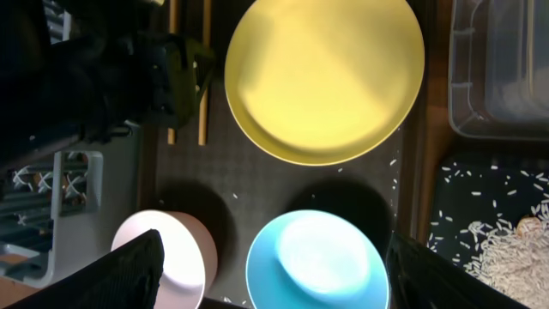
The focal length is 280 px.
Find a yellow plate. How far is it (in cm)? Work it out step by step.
Pixel: (327, 55)
Endpoints: (225, 82), (420, 82)
Size in pixels = 420 − 225 = 195 px
Actual size ≈ 18.3 cm
Distance = focal length × actual size ÷ size in pixels = 280 × 18.3 ÷ 195 = 26.3 cm
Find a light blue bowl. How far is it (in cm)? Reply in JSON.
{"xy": [277, 290], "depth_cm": 26.9}
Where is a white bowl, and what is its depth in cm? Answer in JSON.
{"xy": [182, 228], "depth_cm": 27.2}
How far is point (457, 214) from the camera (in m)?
0.238
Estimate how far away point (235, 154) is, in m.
0.305
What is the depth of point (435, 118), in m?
0.244
